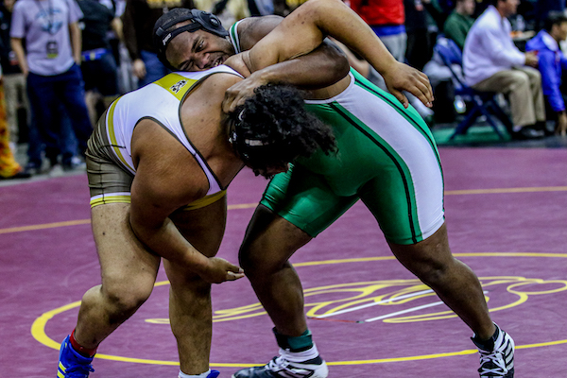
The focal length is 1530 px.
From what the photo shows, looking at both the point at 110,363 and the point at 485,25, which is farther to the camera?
the point at 485,25

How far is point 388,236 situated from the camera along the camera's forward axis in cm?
543

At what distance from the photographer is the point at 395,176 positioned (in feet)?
17.3

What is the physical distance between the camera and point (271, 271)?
559 centimetres

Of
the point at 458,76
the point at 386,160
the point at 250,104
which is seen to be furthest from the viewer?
the point at 458,76

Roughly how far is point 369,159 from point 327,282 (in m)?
2.91

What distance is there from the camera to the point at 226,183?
4.96 m

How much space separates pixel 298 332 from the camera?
5.83m

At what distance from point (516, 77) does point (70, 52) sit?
5.05m

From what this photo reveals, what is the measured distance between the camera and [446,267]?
210 inches

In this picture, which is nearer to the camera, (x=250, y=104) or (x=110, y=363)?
(x=250, y=104)

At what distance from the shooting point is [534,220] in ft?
33.2

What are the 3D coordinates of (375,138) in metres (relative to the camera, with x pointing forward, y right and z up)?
(5.19, 0.31, 0.17)

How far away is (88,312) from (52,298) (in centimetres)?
309

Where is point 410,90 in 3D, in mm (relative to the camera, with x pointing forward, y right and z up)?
(4962, 412, 320)

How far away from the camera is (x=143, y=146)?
4.63 metres

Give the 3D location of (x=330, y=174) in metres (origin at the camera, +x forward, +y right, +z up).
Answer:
(5.32, 0.16, 0.05)

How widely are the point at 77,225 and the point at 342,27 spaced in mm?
6850

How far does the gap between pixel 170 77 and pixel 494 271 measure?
138 inches

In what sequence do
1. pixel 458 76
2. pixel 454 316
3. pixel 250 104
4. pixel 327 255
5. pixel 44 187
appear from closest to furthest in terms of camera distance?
1. pixel 250 104
2. pixel 454 316
3. pixel 327 255
4. pixel 44 187
5. pixel 458 76

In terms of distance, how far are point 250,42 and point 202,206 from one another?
59 centimetres

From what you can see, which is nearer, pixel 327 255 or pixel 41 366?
pixel 41 366

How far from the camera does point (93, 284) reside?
8.34 meters
